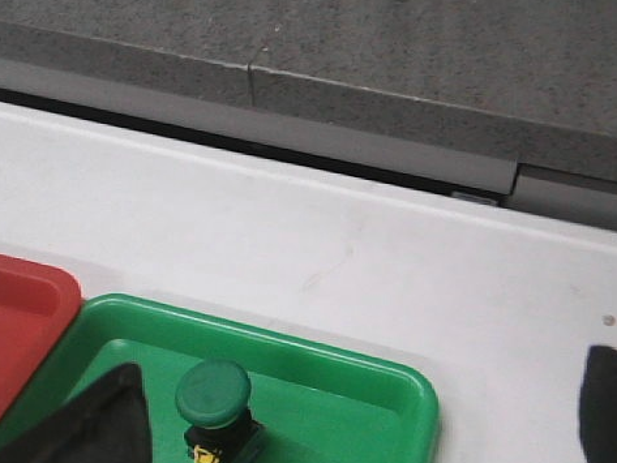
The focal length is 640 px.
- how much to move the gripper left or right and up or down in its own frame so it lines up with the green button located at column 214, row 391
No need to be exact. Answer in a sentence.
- Aligning the claw with the green button located at column 214, row 391 in the gripper's own frame takes 8 cm left and 13 cm down.
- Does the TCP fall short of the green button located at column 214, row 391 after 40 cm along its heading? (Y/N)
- N.
